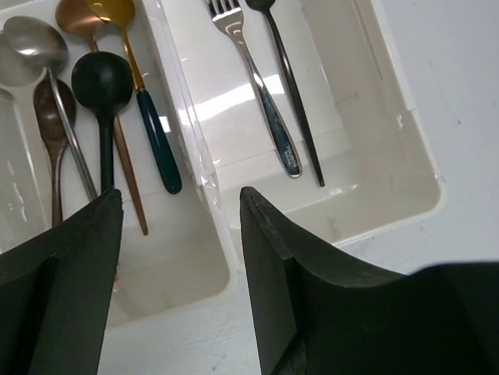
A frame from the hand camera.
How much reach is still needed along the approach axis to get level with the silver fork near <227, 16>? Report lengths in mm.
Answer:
215 mm.
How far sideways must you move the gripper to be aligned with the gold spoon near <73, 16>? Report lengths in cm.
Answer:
Left: 9.0 cm.
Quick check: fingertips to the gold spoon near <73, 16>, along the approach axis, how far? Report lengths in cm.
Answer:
19.9 cm.
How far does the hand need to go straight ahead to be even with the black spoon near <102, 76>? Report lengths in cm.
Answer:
14.5 cm.
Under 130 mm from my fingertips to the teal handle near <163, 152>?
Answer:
No.
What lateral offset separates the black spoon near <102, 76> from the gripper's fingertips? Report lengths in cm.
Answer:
Left: 6.1 cm.
